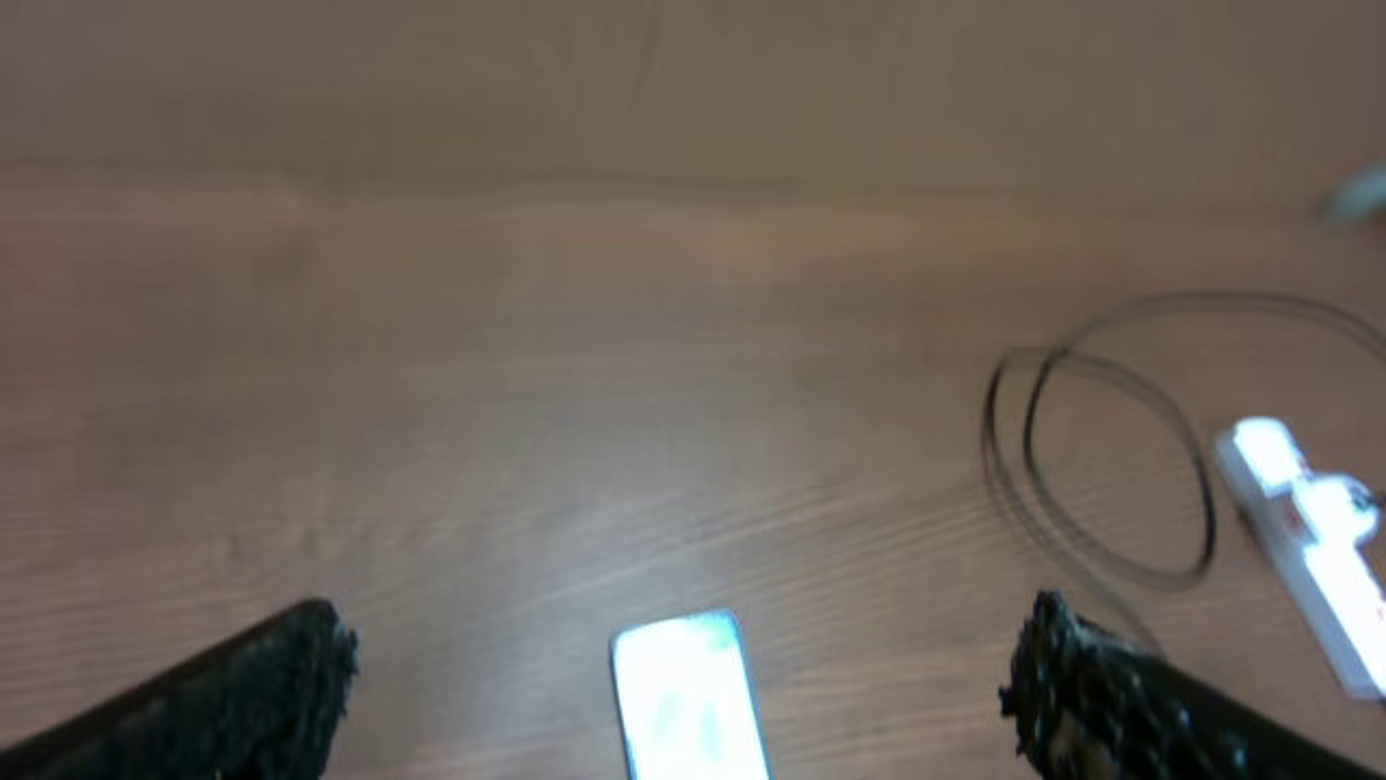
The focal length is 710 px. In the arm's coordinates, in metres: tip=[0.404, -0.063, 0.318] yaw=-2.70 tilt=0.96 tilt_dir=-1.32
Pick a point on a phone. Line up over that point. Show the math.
Phone: pixel (685, 700)
Spot straight below the gripper: (530, 725)
Offset right in the image ≈ 0.082 m
Offset up in the image ≈ 0.013 m
Image right, in the arm's axes = (cos(yaw), sin(yaw)) = (cos(-2.70), sin(-2.70)) = (-0.904, -0.427)
Image up, in the arm's axes = (-sin(yaw), cos(yaw)) = (0.427, -0.904)
Move = offset right · image right + offset up · image up = 0.082 · (-0.904, -0.427) + 0.013 · (0.427, -0.904) = (-0.069, -0.047) m
Goal = tip + move = (0.404, -0.063) + (-0.069, -0.047) = (0.335, -0.110) m
Length of the move = √((-0.069)² + (-0.047)²) = 0.083 m
Lined up before the move (within 0.02 m)? 0.083 ≥ 0.02, so no
